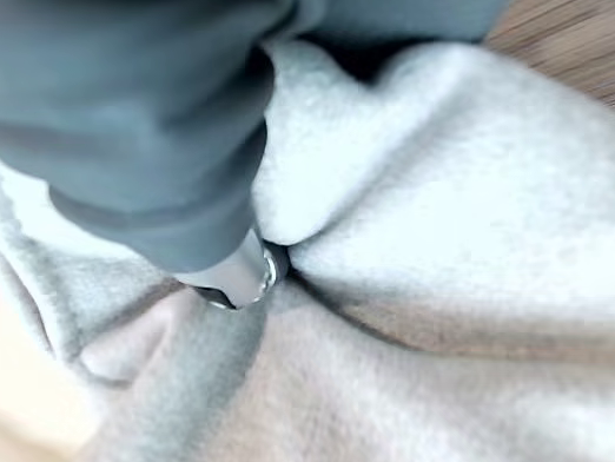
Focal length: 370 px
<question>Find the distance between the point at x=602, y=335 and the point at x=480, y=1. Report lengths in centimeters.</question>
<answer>6.5</answer>
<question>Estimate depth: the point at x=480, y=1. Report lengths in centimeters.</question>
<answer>7.1</answer>
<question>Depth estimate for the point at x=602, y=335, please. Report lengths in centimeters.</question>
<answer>7.6</answer>
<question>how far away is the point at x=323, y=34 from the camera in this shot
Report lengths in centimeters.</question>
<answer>7.1</answer>
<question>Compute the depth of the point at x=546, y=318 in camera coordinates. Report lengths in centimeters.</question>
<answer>7.9</answer>
